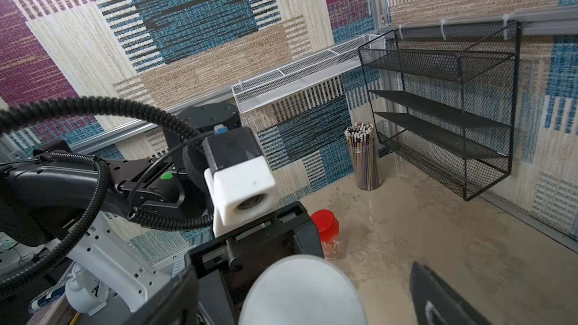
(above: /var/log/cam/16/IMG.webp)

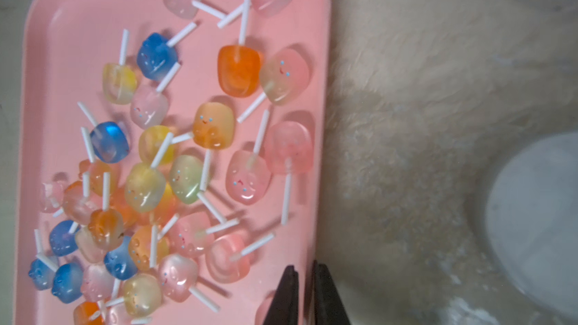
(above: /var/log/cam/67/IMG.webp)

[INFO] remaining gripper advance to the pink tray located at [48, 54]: 12.0 centimetres
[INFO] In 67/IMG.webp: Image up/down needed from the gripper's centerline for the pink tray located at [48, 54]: up
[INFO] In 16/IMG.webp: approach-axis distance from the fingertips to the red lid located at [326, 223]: 34.1 centimetres
